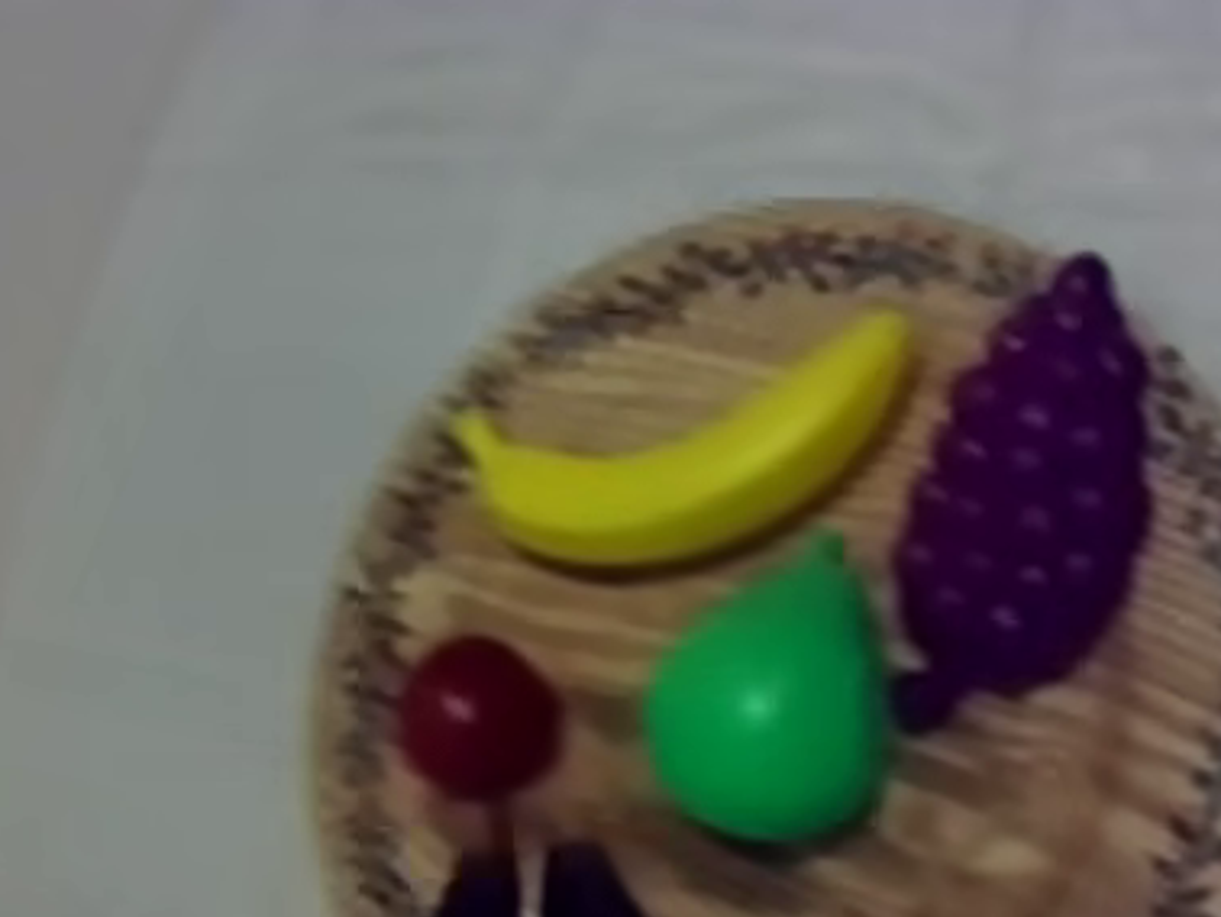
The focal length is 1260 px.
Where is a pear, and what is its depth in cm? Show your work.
Position in the image: (767, 708)
Opposite edges: (721, 602), (832, 835)
Apparent size = √((832 − 721)² + (835 − 602)²) = 258 px
Actual size ≈ 7.1 cm
Depth = focal length × actual size ÷ apparent size = 1260 × 7.1 ÷ 258 = 34.7 cm
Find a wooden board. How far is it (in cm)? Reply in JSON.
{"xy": [1061, 886], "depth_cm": 32.7}
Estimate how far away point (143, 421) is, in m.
0.56
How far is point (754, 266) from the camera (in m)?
0.42
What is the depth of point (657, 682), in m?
0.34
